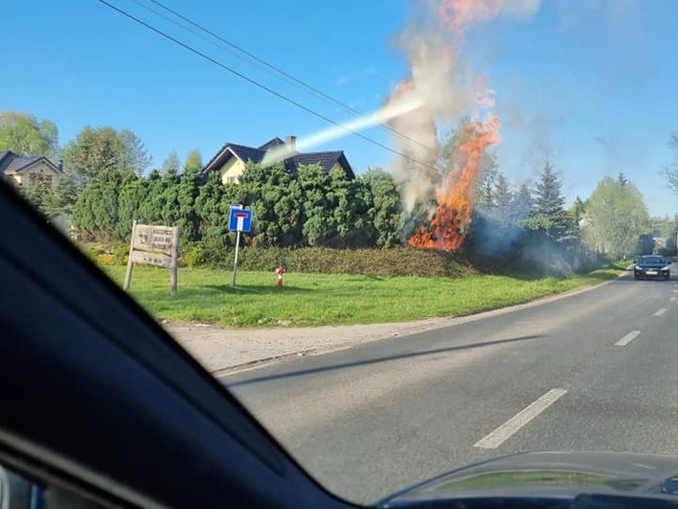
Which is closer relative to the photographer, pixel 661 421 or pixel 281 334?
pixel 661 421

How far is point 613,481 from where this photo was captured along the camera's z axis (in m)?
2.47

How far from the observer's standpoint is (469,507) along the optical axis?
2166 mm

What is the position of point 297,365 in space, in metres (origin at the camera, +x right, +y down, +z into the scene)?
(-0.57, 1.52, 9.09)

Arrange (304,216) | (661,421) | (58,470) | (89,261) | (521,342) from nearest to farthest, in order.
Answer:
1. (58,470)
2. (89,261)
3. (661,421)
4. (521,342)
5. (304,216)

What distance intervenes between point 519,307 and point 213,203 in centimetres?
1360

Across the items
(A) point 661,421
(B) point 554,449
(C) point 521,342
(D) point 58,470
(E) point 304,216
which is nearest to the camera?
(D) point 58,470

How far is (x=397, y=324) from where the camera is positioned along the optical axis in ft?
48.4

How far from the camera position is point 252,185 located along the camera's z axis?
30.3 m

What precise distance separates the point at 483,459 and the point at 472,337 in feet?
25.3

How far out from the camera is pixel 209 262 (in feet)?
72.2

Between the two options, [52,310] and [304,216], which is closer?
[52,310]

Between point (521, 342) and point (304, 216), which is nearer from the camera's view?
point (521, 342)

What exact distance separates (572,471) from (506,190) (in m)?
41.3

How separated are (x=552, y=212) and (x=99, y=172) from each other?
136 ft

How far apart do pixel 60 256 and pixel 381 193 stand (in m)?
31.5

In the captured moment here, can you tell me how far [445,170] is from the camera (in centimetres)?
3388

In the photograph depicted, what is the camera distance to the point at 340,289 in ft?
72.6

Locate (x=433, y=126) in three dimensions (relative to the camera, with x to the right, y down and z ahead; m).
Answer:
(4.47, -6.04, 31.59)

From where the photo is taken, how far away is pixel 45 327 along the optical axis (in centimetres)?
113

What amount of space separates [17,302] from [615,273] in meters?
54.5

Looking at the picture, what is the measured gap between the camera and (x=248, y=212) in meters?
19.7

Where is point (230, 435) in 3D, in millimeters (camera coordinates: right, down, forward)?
(-244, 407, 1499)
